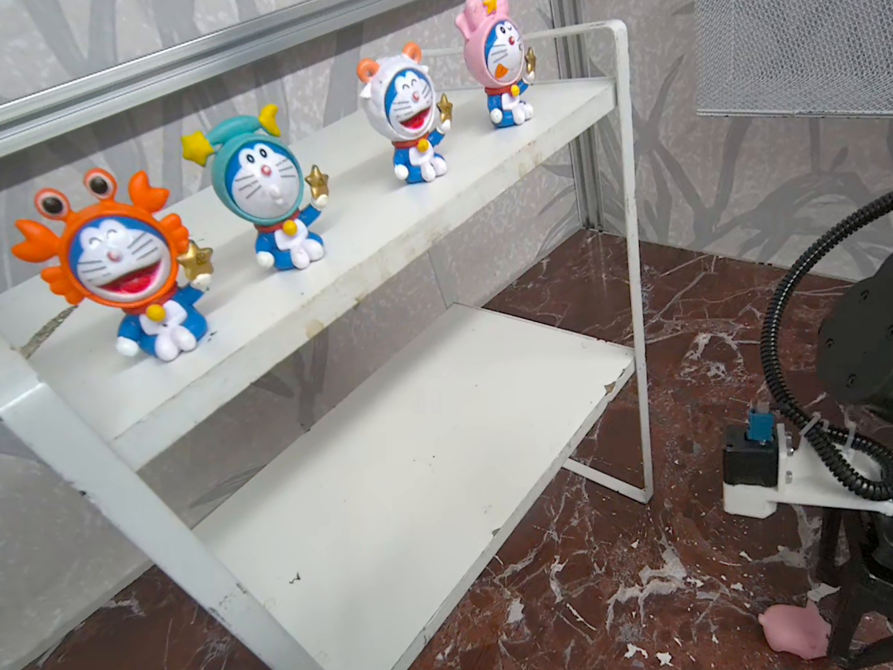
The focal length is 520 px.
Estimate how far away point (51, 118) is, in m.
0.423
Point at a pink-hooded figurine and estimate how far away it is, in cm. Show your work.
Position in the image: (497, 54)
Edges: (470, 71), (525, 46)
Apparent size = √((525 − 470)² + (71 − 46)²) = 60 px
True size ≈ 2.9 cm
Depth = focal length × true size / apparent size = 520 × 2.9 / 60 = 25.1 cm
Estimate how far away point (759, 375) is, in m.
0.574
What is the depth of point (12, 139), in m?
0.407
